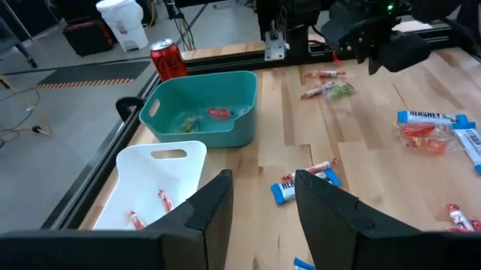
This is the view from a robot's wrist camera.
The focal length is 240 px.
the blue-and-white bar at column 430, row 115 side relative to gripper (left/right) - right
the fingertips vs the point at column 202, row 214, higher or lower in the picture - higher
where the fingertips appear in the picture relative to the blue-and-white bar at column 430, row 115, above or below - below
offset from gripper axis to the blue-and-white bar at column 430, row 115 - right 0.300 m; down 0.048 m
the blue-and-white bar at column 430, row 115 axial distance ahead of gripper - 0.292 m
